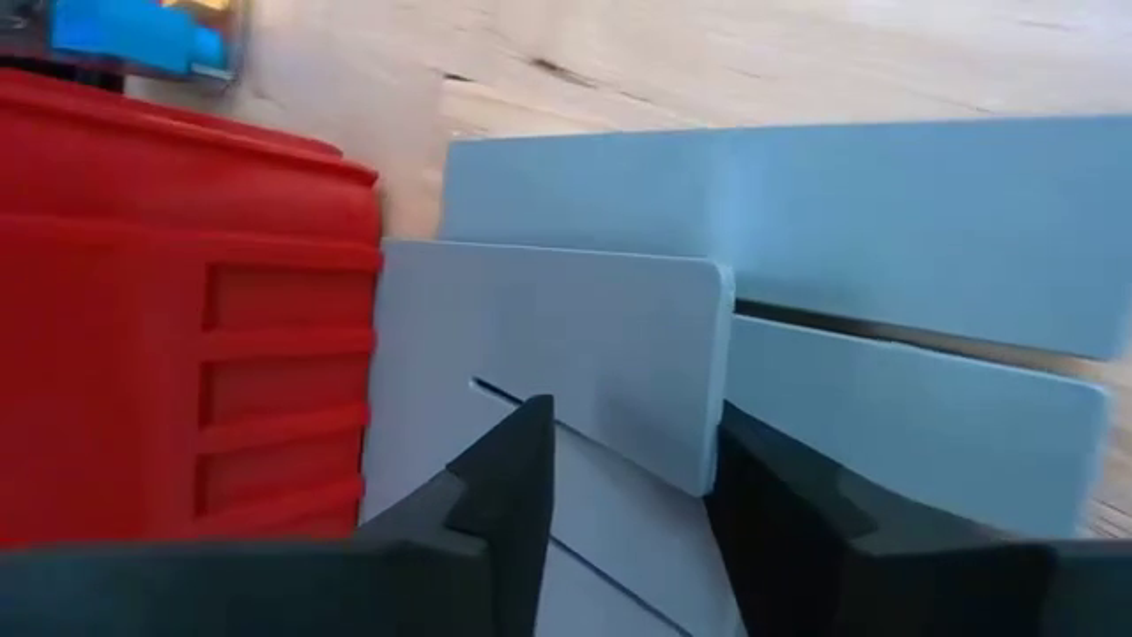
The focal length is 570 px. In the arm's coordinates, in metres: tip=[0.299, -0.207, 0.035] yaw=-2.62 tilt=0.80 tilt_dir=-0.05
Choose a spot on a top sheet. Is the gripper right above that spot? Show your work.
Top sheet: at (566, 337)
Spot straight below the gripper: (627, 416)
Gap right in the image: about -0.017 m
Gap up in the image: about 0.015 m
Image right, in the arm's axes = (cos(yaw), sin(yaw)) = (cos(-2.62), sin(-2.62)) = (-0.867, -0.498)
Image up, in the arm's axes = (-sin(yaw), cos(yaw)) = (0.498, -0.867)
Move = gap right * image right + gap up * image up = -0.017 * (-0.867, -0.498) + 0.015 * (0.498, -0.867) = (0.022, -0.005) m
New position = tip + move = (0.299, -0.207) + (0.022, -0.005) = (0.321, -0.212) m
Length of the move = sqrt(0.022^2 + (-0.005)^2) = 0.023 m
Lined up (within 0.02 m)? 0.023 >= 0.02, so no
